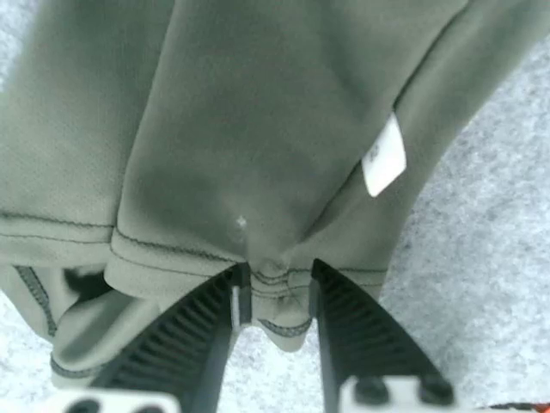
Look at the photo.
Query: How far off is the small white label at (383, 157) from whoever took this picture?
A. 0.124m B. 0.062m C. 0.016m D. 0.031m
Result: A. 0.124m
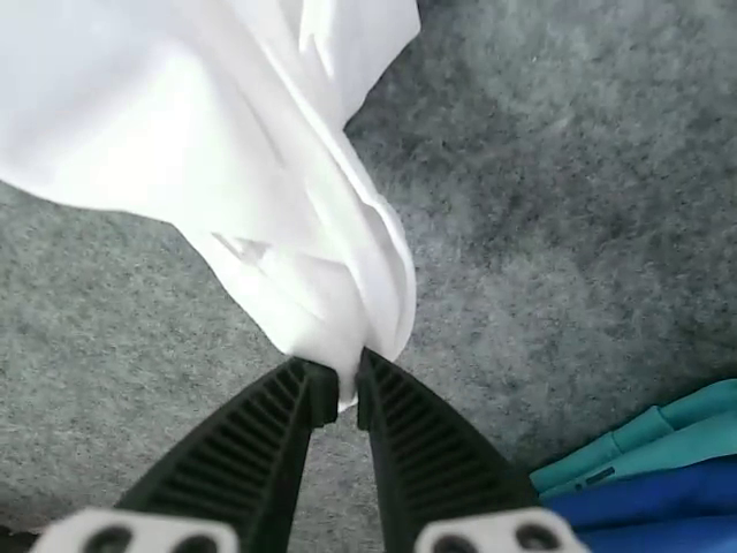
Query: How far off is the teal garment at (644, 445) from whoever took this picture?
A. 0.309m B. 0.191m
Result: B. 0.191m
